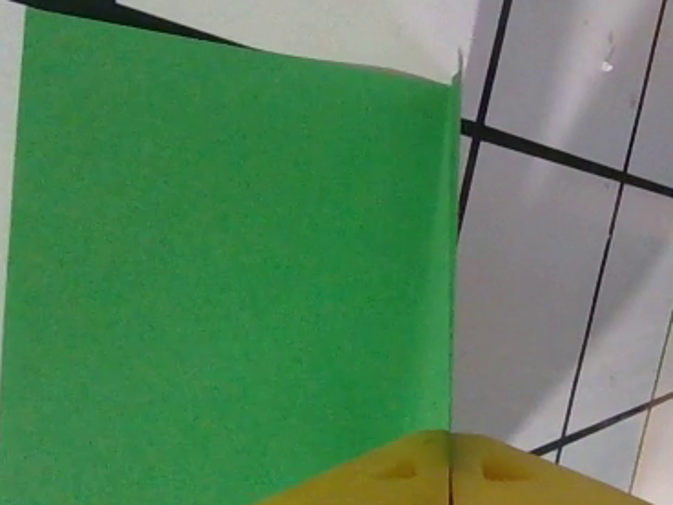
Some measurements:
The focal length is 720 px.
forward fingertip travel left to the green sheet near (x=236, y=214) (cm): 4
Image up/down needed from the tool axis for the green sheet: up
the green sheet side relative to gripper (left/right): left
